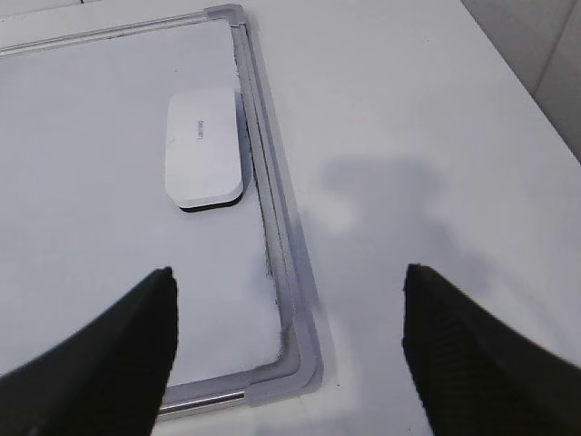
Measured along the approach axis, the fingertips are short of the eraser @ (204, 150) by 262 millimetres.
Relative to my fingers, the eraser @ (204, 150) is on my left.
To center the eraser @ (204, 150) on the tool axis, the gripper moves 66 millimetres left and 43 millimetres down.
